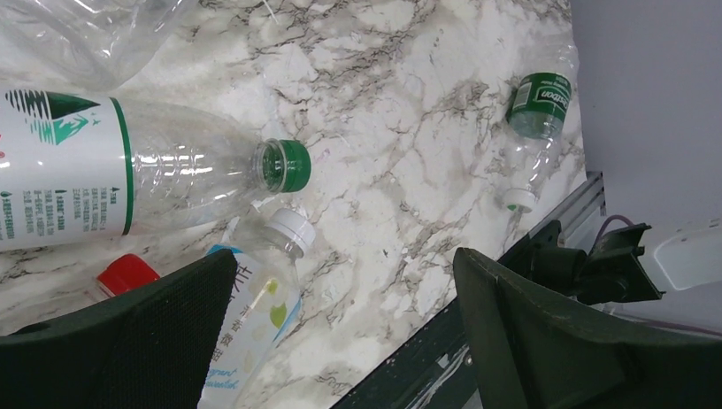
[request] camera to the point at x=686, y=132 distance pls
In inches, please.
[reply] 23.9 inches
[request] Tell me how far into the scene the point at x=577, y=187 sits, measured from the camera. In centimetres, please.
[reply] 65.9 centimetres
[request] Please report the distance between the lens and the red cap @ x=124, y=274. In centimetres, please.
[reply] 17.0 centimetres
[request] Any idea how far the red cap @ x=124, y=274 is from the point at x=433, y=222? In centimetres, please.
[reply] 28.3 centimetres
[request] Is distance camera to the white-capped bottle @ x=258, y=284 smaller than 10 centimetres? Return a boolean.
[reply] False
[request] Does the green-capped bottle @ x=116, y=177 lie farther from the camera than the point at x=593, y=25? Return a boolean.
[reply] False
